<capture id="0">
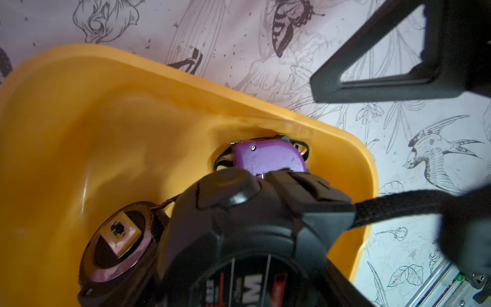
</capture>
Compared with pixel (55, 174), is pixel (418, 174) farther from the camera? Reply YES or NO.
YES.
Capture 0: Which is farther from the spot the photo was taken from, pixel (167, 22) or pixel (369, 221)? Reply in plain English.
Comparing how far pixel (167, 22) and pixel (369, 221) are from the camera, the farther is pixel (167, 22).
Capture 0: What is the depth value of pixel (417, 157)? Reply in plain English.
Pixel (417, 157) lies at roughly 222 millimetres from the camera.
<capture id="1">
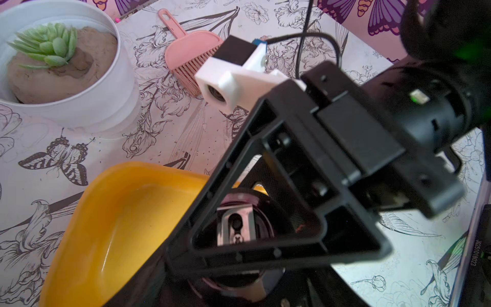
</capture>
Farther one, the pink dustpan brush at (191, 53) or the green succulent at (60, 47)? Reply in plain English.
Of the pink dustpan brush at (191, 53) and the green succulent at (60, 47), the one farther from the camera is the pink dustpan brush.
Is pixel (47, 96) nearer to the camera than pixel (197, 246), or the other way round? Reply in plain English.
Comparing pixel (197, 246) and pixel (47, 96), the smaller distance from the camera belongs to pixel (197, 246).
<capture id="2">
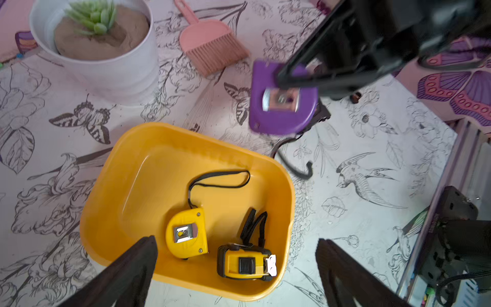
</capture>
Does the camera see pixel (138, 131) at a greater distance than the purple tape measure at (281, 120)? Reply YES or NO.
YES.
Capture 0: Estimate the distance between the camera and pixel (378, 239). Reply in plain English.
By my estimate, pixel (378, 239) is 224 millimetres from the camera.
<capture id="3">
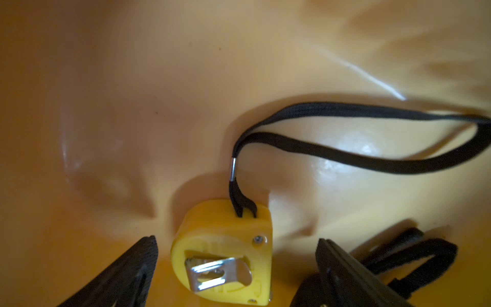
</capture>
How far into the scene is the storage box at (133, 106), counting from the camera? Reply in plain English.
The picture puts the storage box at (133, 106) at a depth of 79 millimetres.
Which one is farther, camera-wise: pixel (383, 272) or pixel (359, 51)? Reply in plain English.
Of the pair pixel (383, 272) and pixel (359, 51), the one farther out is pixel (383, 272).
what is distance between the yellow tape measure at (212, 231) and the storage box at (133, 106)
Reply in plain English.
The segment joining the yellow tape measure at (212, 231) and the storage box at (133, 106) has a length of 64 millimetres.
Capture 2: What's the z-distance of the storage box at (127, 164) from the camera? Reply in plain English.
The picture puts the storage box at (127, 164) at a depth of 240 millimetres.
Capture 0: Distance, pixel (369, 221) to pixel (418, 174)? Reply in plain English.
The vector from pixel (369, 221) to pixel (418, 174) has a length of 239 millimetres.
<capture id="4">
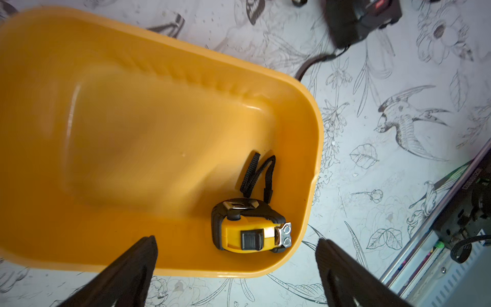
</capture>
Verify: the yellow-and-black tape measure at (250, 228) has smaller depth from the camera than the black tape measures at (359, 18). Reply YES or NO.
YES.
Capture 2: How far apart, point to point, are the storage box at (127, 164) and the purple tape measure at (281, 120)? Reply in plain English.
In the real scene, the storage box at (127, 164) and the purple tape measure at (281, 120) are separated by 216 millimetres, point to point.
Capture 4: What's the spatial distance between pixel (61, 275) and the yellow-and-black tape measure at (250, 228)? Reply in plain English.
Pixel (61, 275) and the yellow-and-black tape measure at (250, 228) are 200 millimetres apart.
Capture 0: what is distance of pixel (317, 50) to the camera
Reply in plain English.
Measured from the camera, pixel (317, 50) is 176 millimetres away.
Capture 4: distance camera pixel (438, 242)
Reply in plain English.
Pixel (438, 242) lies at roughly 273 millimetres from the camera.
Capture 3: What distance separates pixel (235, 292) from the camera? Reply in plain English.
The estimated depth of pixel (235, 292) from the camera is 87 millimetres.
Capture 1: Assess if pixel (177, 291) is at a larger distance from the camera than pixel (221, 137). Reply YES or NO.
NO.
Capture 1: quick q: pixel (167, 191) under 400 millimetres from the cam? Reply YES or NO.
YES.
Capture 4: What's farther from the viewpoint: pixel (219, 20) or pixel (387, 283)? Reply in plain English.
Looking at pixel (219, 20) and pixel (387, 283), the one further back is pixel (387, 283).
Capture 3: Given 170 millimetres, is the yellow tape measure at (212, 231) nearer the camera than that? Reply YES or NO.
YES.
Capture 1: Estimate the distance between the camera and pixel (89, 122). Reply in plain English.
Seen from the camera, pixel (89, 122) lies at a depth of 193 millimetres.
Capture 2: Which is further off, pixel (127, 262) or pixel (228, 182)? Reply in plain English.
In terms of distance to the camera, between pixel (127, 262) and pixel (228, 182) the larger belongs to pixel (228, 182).
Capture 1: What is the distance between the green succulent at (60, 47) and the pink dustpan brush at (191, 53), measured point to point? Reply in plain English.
The Euclidean distance from the green succulent at (60, 47) to the pink dustpan brush at (191, 53) measures 187 millimetres.
